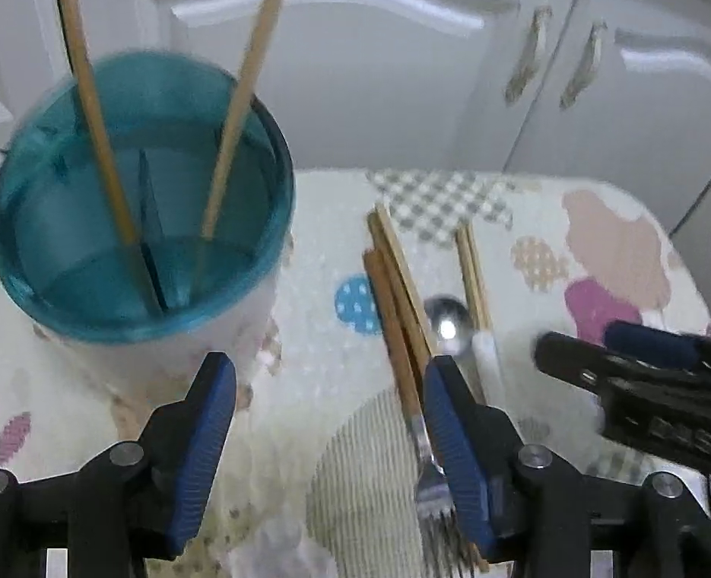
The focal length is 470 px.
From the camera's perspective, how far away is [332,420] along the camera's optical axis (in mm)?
243

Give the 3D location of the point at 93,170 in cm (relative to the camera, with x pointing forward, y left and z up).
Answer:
(18.3, 11.8, 5.2)

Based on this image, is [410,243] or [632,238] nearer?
[410,243]

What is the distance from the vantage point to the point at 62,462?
0.654ft

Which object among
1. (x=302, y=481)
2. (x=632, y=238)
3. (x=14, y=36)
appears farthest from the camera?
(x=632, y=238)

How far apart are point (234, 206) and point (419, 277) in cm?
15.1

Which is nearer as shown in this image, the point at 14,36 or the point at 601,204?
the point at 14,36

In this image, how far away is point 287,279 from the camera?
0.290 m

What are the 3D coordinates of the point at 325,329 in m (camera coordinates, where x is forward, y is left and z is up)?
(0.274, 0.018, -0.024)

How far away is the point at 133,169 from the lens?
0.640ft

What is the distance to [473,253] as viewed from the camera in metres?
0.324

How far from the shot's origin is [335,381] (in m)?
0.256

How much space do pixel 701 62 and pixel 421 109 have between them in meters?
0.380

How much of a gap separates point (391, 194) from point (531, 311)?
0.440 ft

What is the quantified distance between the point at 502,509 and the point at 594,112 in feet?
1.694

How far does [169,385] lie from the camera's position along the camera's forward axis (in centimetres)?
17.0

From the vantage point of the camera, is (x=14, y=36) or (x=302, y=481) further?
(x=14, y=36)

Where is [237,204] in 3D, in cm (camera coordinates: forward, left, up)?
(19.0, 4.9, 3.5)

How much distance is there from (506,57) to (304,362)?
13.19 inches

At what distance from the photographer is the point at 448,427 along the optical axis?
102 millimetres

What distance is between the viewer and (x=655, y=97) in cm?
45.0

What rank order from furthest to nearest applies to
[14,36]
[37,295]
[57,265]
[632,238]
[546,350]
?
[632,238], [14,36], [546,350], [57,265], [37,295]

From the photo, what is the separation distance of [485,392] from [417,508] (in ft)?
0.256
